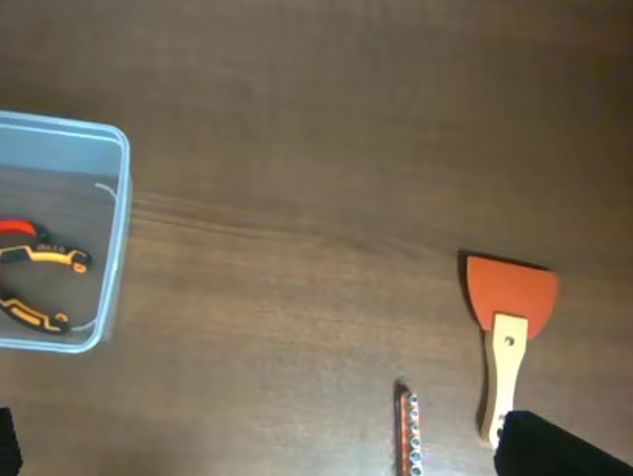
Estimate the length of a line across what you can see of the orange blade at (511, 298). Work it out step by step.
Real size ≈ 8.8 cm
Edges: (468, 290), (552, 307)
Size in the image = sqrt((552 - 468)^2 + (307 - 290)^2) = 86 px
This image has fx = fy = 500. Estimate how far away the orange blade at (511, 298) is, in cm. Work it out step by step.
Distance = focal length * real size / size in the image = 500 * 8.8 / 86 = 51.2 cm
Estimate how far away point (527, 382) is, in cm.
49.8
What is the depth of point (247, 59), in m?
0.55
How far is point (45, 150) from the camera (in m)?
0.46
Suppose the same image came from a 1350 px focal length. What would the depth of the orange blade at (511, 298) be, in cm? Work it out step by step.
Distance = focal length * real size / size in the image = 1350 * 8.8 / 86 = 138.1 cm
